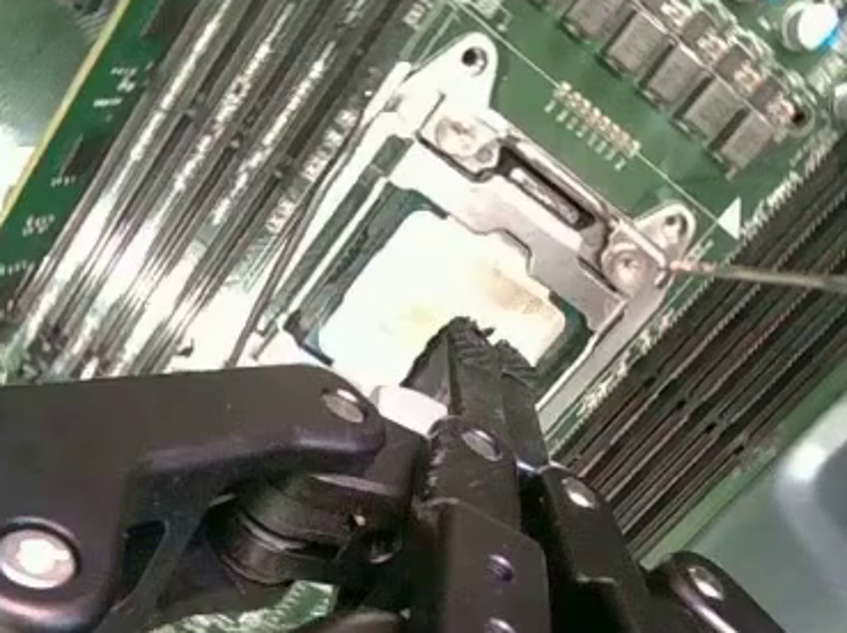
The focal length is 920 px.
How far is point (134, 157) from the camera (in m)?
0.181
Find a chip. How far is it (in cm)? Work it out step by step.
Location: (678, 72)
Endpoints: (654, 97), (694, 57)
Size in pixels = sqrt((694 - 654)^2 + (97 - 57)^2) = 57 px
True size: about 1.0 cm
Distance = focal length * true size / size in pixels = 920 * 1.0 / 57 = 16.1 cm
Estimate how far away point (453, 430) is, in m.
0.125
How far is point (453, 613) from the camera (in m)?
0.082
